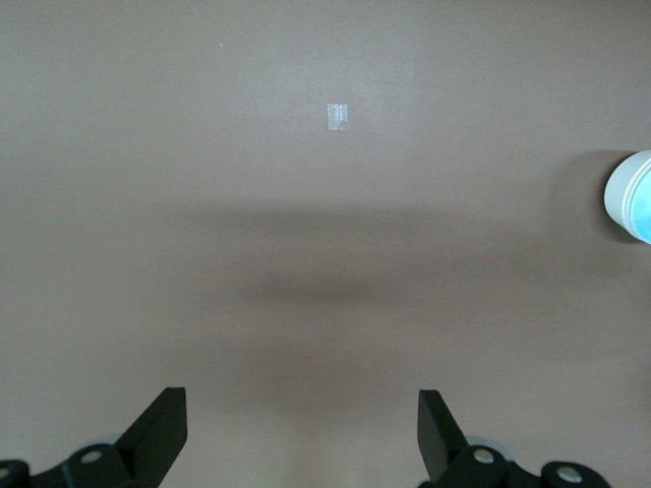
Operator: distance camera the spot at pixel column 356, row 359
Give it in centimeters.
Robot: 57.5 cm.
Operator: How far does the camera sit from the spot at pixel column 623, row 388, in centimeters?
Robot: 59.2 cm.
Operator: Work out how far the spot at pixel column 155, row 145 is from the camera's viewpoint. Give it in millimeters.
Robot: 493 mm.
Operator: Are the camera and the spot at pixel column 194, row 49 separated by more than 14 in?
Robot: Yes.
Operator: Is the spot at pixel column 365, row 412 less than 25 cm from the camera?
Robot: No.
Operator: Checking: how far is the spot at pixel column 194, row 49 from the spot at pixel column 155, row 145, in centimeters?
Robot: 12.6 cm.
